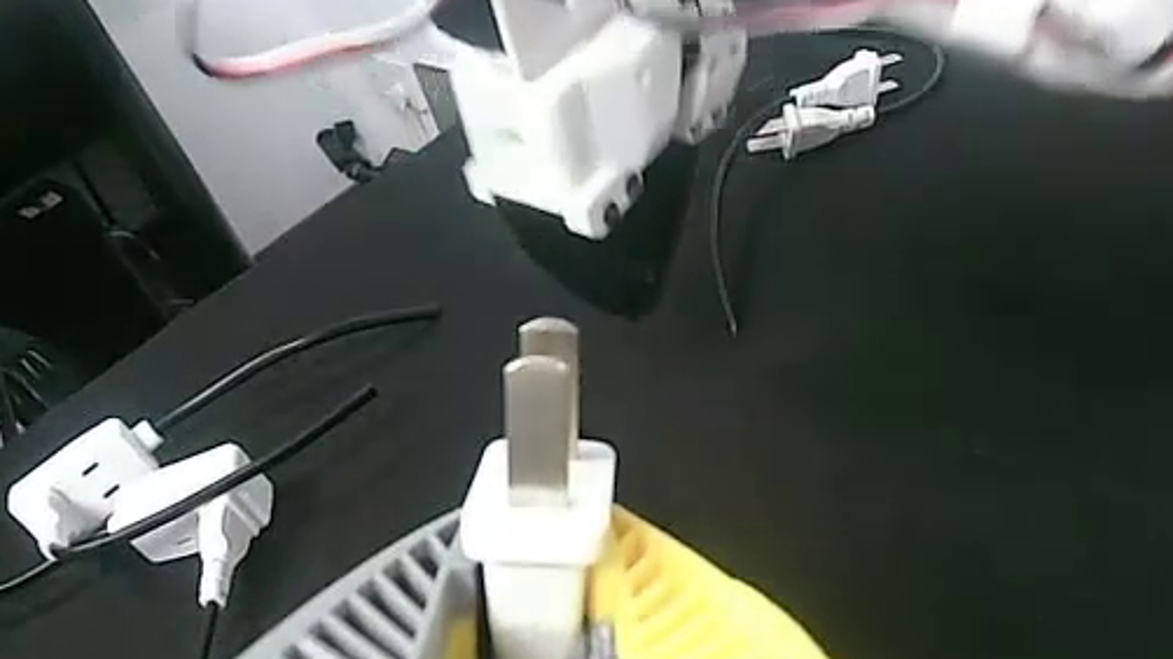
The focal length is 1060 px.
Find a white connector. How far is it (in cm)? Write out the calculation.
Pixel: (536, 510)
Edge pixels: (464, 550), (588, 572)
Apparent size = √((588 − 464)² + (572 − 550)²) = 126 px
True size ≈ 1.3 cm
Distance from the camera = focal length × true size / apparent size = 1060 × 1.3 / 126 = 10.9 cm
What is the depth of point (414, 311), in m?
0.437
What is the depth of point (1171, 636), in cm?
25.7
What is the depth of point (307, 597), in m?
0.351
